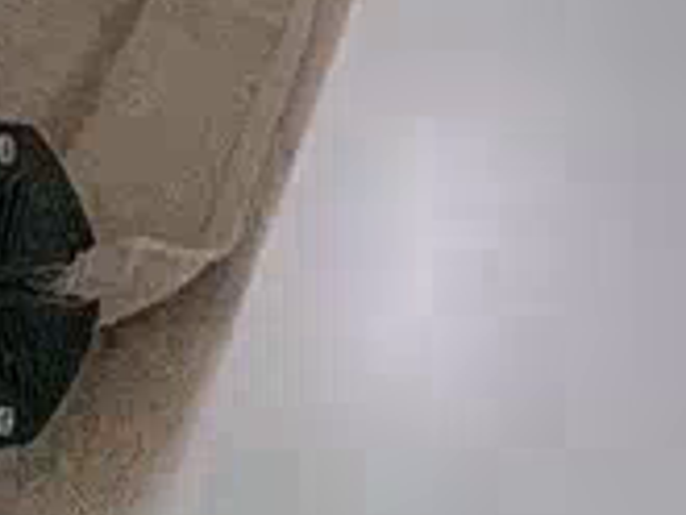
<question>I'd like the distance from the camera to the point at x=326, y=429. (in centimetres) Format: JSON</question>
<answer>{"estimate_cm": 30.3}</answer>
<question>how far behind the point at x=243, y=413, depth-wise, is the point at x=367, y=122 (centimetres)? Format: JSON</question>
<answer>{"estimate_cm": 7.9}</answer>
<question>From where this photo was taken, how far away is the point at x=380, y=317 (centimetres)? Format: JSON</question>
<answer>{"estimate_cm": 33.6}</answer>
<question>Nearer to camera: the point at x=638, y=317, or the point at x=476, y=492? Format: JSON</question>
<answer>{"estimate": "point at x=476, y=492"}</answer>
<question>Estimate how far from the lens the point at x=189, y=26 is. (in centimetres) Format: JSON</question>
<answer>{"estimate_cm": 31.0}</answer>
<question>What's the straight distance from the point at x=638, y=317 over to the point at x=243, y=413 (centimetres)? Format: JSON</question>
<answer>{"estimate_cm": 24.5}</answer>
